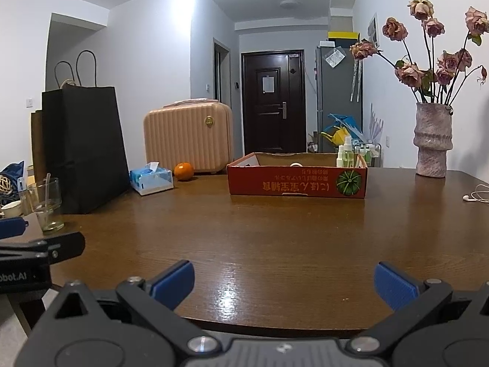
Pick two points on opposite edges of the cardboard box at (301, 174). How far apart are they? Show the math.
Real size ≈ 32.2 cm
Opposite edges: (227, 172), (366, 176)
Size in the image = √((366 - 227)² + (176 - 172)²) = 139 px
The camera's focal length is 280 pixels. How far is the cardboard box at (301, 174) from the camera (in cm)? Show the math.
Depth = focal length × real size / size in the image = 280 × 32.2 / 139 = 64.9 cm
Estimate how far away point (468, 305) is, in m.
0.07
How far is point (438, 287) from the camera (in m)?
0.08
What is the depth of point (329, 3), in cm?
322.5
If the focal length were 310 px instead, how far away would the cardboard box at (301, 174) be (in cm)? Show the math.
Depth = focal length × real size / size in the image = 310 × 32.2 / 139 = 71.8 cm
